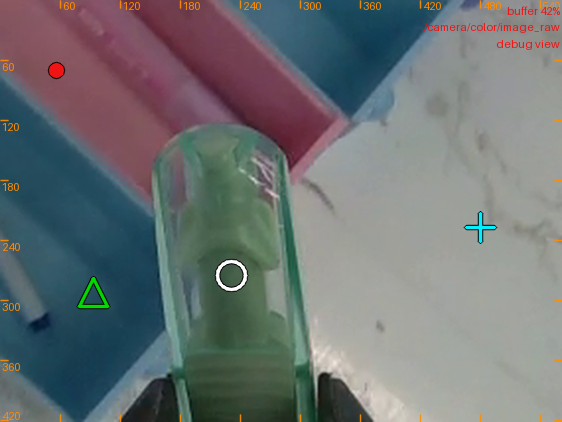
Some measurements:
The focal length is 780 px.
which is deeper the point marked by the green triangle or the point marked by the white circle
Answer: The point marked by the green triangle.
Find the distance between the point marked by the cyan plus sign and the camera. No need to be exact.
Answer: 40 cm.
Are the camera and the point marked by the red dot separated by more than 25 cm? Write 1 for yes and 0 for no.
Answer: 1
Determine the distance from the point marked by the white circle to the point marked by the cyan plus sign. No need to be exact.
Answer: 29 cm.
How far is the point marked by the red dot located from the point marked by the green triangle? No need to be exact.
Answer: 10 cm.
